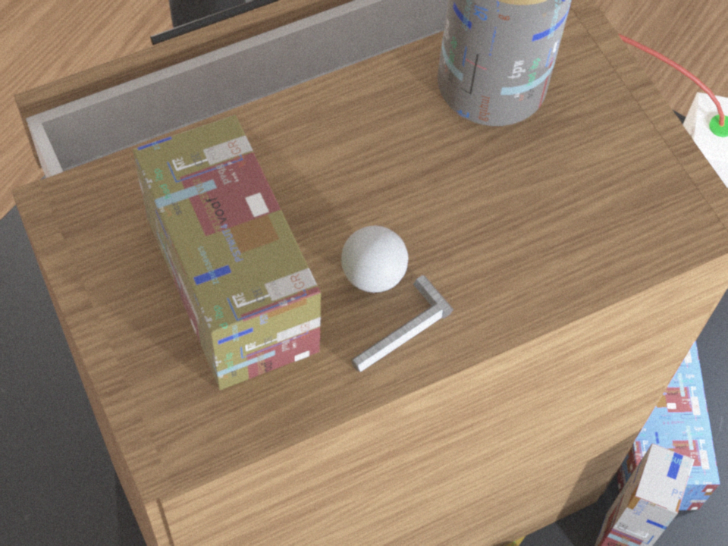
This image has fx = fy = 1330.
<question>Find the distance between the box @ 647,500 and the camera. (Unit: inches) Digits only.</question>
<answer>42.2</answer>
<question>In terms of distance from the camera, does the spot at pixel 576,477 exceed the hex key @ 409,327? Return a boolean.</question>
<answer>true</answer>
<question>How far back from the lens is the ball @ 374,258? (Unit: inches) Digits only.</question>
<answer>30.5</answer>
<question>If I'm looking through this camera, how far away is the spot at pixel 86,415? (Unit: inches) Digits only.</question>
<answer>51.2</answer>
